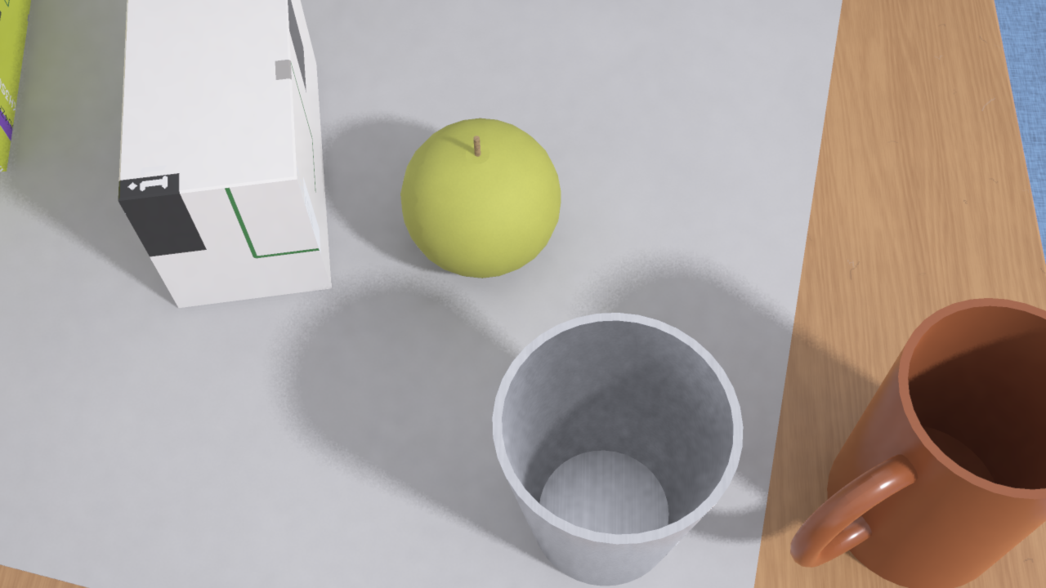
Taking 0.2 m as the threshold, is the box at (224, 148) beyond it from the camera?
yes
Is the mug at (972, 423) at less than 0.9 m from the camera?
yes
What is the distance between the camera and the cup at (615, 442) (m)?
Somewhere near 0.440 m.
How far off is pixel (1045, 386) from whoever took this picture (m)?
The camera is 0.386 m from pixel (1045, 386).
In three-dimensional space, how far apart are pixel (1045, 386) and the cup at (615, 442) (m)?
Somewhere around 0.155 m.
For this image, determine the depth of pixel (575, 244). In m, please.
Estimated at 0.499 m.
